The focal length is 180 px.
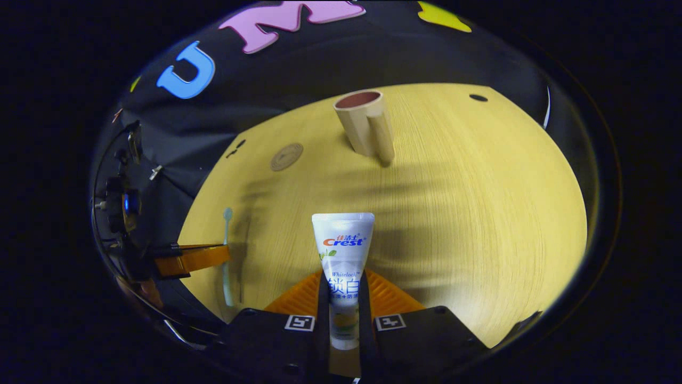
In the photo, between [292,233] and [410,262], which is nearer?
[410,262]

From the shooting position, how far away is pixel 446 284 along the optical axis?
4.84 inches

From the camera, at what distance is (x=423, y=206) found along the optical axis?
181 mm

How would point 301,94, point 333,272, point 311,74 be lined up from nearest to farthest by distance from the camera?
point 333,272 < point 311,74 < point 301,94

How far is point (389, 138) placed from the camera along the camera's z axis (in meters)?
0.186

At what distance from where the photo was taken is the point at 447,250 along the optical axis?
0.142 meters

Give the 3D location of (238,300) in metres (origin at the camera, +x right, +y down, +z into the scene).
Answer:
(-0.169, 0.191, 0.191)

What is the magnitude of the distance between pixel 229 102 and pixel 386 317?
72.0 centimetres

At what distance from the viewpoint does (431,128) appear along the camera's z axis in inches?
9.59

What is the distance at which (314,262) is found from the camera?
0.633 ft

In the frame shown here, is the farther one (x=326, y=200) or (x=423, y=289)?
(x=326, y=200)

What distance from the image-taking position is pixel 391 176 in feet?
0.729

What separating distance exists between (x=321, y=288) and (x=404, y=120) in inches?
12.55

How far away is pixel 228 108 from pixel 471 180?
2.386 ft

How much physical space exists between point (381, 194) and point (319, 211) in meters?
0.088

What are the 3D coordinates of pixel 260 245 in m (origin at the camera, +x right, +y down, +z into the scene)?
(-0.128, 0.087, 0.239)

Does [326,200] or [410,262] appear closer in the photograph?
[410,262]

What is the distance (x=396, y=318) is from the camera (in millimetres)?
60

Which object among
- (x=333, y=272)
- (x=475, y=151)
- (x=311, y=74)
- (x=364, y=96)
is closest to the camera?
(x=333, y=272)

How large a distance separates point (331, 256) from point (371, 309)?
0.051m

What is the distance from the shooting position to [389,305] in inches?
3.15

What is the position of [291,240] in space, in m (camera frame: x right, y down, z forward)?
(-0.070, 0.068, 0.223)

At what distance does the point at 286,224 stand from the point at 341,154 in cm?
15.7
